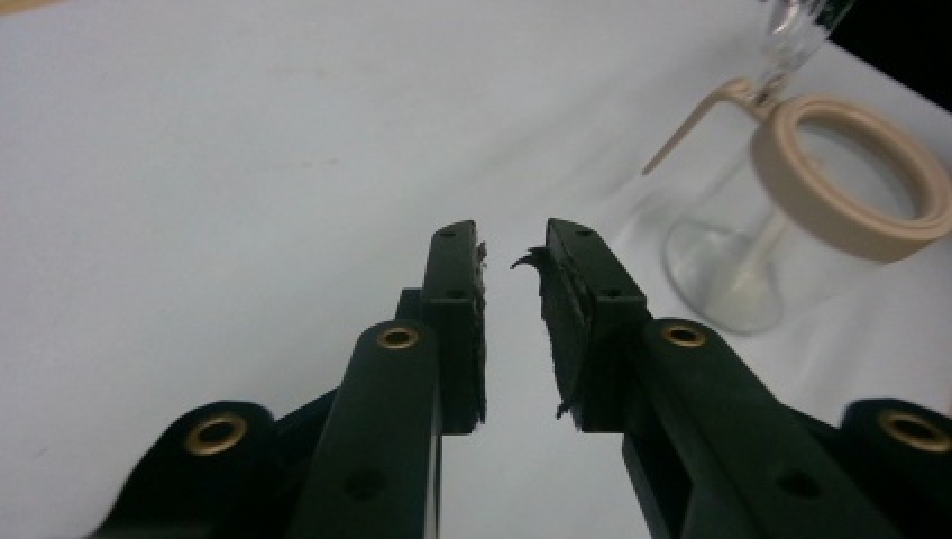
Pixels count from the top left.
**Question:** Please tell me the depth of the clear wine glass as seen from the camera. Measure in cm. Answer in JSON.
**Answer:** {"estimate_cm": 19.1}

